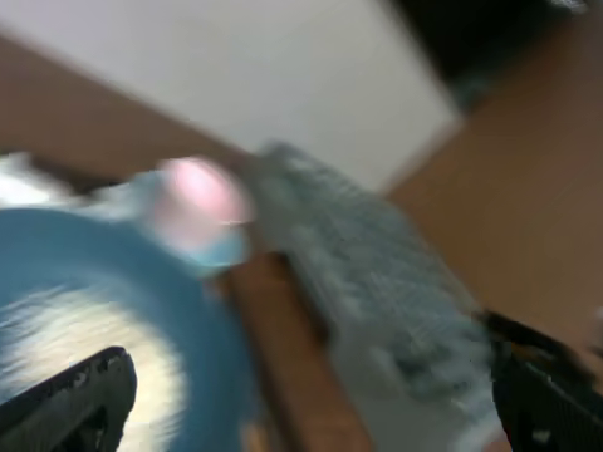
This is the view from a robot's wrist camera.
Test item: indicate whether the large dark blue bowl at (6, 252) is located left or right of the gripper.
left
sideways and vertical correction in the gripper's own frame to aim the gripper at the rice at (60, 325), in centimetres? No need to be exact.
16 centimetres to the left, 10 centimetres down
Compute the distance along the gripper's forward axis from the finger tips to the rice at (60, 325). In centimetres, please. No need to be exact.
around 14 centimetres
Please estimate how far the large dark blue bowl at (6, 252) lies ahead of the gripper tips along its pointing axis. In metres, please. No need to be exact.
around 0.16 metres
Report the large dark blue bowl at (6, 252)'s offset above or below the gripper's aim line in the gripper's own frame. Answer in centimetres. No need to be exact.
6 centimetres down
